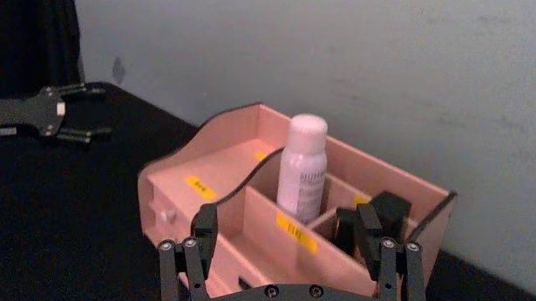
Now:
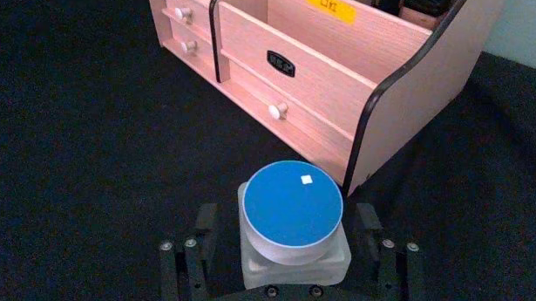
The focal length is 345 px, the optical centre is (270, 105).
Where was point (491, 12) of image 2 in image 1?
[433, 244]
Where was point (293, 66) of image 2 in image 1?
hidden
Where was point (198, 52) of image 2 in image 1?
hidden
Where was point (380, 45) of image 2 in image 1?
[338, 279]
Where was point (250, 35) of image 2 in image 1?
[225, 257]
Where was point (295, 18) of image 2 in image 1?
[267, 232]
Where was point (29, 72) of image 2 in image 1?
[7, 262]
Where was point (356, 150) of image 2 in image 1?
out of view
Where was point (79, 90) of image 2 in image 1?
[55, 287]
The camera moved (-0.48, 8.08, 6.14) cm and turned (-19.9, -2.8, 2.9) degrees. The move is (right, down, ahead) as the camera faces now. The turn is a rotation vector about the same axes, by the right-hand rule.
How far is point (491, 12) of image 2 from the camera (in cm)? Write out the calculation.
In image 1: (433, 244)
Lens distortion: small
Corrected for the turn = (433, 244) rotated by (19.9, 2.8, -2.9) degrees = (446, 111)
Disparity in y = 111 − 12 = 99 px
Pixels from centre = 111 − 105 = 6 px
Depth = (focal length × move down − pixels from centre × move ahead) ÷ disparity = (345 × 8.08 − 6 × 6.14) ÷ 99 = (2787.6 − 36.84) ÷ 99 = 2750.76 ÷ 99 = 27.8 cm
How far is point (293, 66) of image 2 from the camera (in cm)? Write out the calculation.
In image 1: hidden, so can't triangulate
Depth ≈ 24.7 cm
